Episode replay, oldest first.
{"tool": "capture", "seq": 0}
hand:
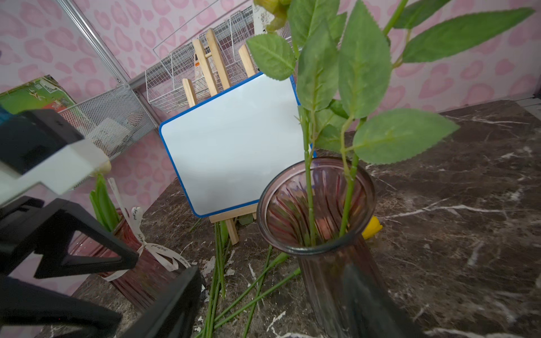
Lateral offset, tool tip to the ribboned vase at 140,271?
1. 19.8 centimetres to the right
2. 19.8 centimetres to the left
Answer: 2
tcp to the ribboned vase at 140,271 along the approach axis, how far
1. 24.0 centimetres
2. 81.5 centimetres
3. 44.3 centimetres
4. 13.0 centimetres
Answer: 4
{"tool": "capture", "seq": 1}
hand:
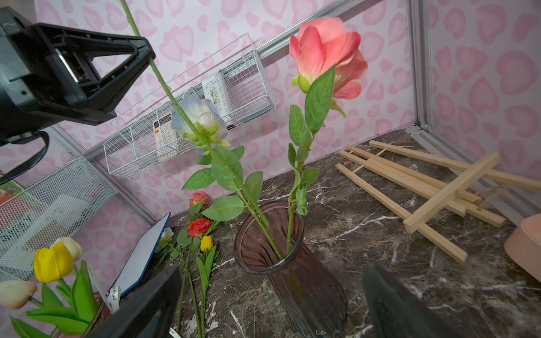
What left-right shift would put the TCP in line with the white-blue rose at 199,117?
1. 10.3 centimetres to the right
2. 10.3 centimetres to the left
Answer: 2
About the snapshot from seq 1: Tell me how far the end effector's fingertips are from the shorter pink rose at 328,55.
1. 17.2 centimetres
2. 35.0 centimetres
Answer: 1
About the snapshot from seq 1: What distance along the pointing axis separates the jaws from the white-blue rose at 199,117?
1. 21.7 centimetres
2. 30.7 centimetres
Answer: 1
